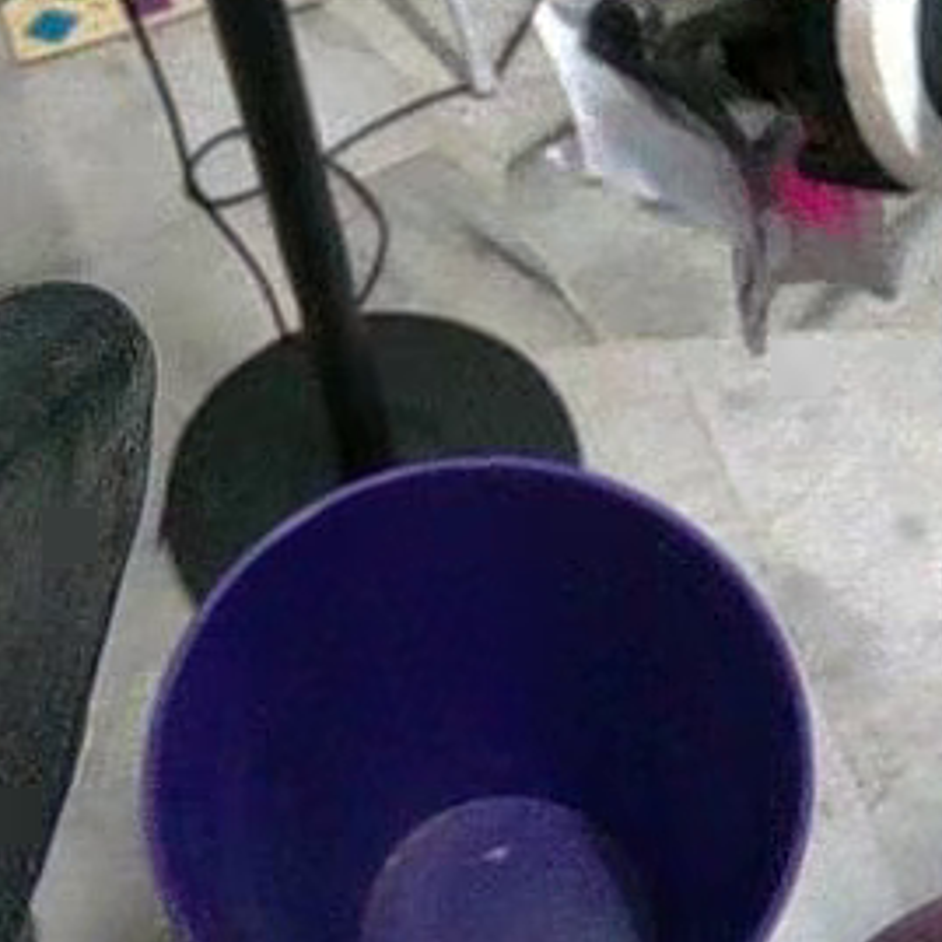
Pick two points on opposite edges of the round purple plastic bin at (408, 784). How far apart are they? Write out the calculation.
Real size ≈ 26.4 cm
Edges: (148, 784), (810, 784)
Size in pixels = 810 − 148 = 662 px
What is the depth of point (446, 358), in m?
1.024
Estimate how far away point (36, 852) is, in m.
0.085
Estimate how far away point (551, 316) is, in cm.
107.0
